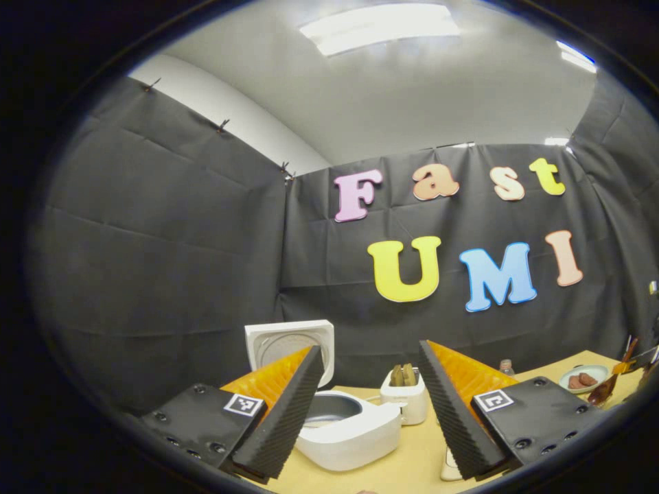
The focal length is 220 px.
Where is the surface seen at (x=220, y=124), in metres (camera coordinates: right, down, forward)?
(-0.681, -0.797, 0.977)

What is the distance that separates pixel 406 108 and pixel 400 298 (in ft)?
7.879

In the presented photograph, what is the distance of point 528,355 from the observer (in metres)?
0.552

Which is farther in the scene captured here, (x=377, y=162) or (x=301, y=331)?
(x=377, y=162)

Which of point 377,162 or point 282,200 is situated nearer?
point 377,162

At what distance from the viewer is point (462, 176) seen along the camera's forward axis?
95.4 centimetres

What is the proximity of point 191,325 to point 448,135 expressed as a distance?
326.6cm

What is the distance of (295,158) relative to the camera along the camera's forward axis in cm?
260.2

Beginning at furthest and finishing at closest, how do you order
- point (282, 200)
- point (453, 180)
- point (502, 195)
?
point (282, 200), point (453, 180), point (502, 195)

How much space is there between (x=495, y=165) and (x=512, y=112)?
1809mm

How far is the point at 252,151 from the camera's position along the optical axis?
1262 mm

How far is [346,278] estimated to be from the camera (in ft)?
3.543

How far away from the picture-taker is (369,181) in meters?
1.228

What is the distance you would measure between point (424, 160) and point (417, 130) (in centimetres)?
170.0

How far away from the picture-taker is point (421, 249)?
3.108 feet

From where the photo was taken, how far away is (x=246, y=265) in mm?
1106

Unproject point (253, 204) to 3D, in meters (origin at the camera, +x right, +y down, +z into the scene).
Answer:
(-0.459, -0.285, 1.232)
